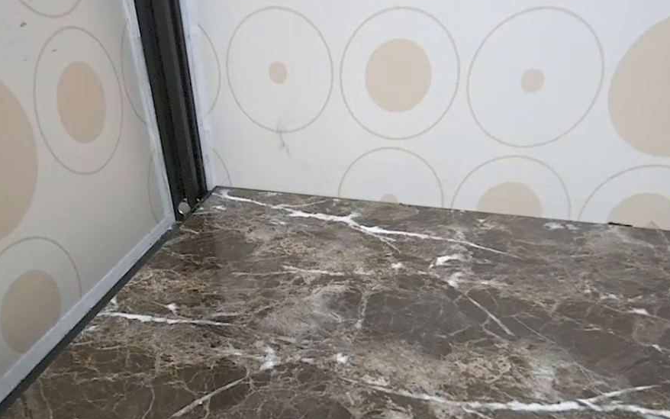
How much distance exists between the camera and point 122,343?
0.31 metres

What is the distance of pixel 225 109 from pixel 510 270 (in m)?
0.31

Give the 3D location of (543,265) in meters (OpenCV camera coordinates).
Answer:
(0.153, 0.041, 0.385)

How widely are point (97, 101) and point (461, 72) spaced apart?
1.010 feet

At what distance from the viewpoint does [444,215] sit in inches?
17.80

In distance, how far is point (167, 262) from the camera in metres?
0.39

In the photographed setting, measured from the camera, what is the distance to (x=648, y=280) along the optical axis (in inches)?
14.46

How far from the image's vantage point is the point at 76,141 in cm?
40.6

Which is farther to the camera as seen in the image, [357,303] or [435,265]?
[435,265]

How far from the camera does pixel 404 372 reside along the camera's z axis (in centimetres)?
28.8

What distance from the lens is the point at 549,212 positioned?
1.600ft

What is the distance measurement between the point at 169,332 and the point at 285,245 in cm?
12.2

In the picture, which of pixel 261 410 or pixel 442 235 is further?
pixel 442 235

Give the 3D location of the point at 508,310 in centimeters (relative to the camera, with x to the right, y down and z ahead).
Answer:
(11.3, 6.4, 33.8)

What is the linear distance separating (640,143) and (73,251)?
477mm

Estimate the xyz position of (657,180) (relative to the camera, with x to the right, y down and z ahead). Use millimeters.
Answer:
(274, -19, 460)

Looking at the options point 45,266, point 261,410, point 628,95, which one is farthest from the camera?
point 628,95

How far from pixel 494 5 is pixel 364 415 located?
0.33 m

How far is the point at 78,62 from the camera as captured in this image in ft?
1.33

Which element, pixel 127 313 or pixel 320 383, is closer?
pixel 320 383

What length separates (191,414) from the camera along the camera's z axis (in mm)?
260

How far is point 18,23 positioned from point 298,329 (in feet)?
0.88

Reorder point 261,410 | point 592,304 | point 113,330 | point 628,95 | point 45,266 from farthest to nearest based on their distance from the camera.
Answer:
point 628,95 → point 45,266 → point 592,304 → point 113,330 → point 261,410
